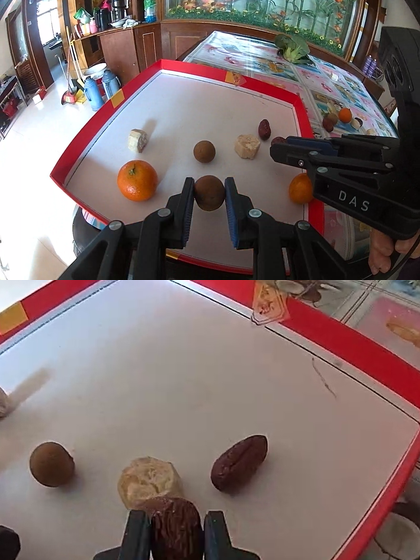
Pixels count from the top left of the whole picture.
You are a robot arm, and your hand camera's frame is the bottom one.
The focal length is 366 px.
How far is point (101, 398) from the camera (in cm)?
20.6
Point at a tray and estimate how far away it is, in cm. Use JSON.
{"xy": [298, 305], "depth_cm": 19.8}
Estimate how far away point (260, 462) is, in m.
0.160
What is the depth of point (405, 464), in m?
0.142
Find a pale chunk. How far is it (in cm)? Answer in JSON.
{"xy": [150, 481], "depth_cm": 15.1}
